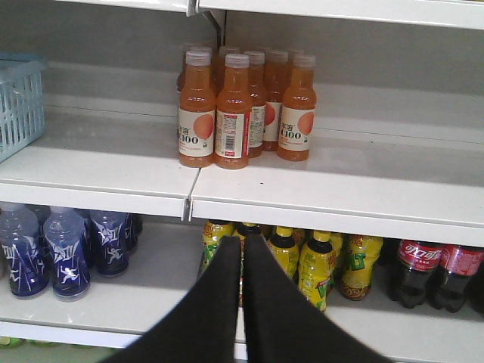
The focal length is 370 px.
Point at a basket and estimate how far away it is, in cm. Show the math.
Location: (23, 124)
Opposite edges: (23, 54), (23, 147)
Apparent span = 147 - 54 = 93 px
Physical span ~ 18.5 cm
Depth = focal length * physical span / apparent span = 370 * 18.5 / 93 = 73.6 cm
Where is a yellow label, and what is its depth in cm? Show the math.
Location: (316, 266)
Opposite edges: (299, 274), (329, 281)
Apparent span = sqrt((329 - 299)**2 + (281 - 274)**2) = 31 px
Physical span ~ 5.5 cm
Depth = focal length * physical span / apparent span = 370 * 5.5 / 31 = 65.6 cm
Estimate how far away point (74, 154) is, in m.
0.695
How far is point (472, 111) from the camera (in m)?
0.834
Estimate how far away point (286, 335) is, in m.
0.066
